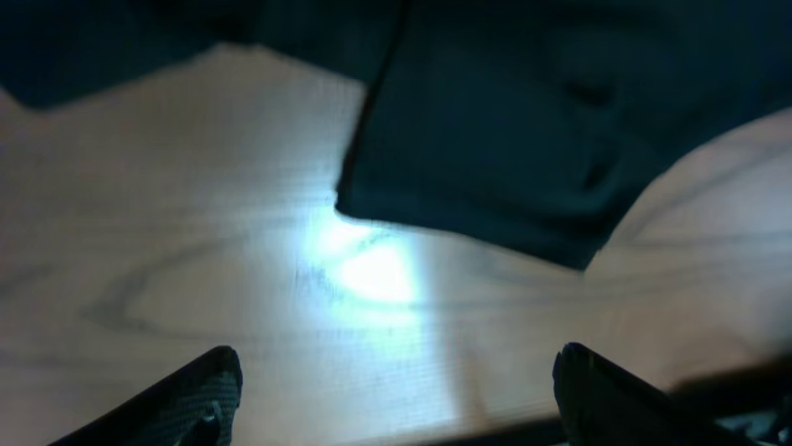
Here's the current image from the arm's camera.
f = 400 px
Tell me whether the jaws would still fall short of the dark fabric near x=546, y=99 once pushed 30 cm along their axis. Nope.
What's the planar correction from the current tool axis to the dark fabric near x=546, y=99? 7.5 cm to the right; 3.9 cm up.
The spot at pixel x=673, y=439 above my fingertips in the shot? Nope.
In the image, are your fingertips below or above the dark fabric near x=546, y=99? Below.
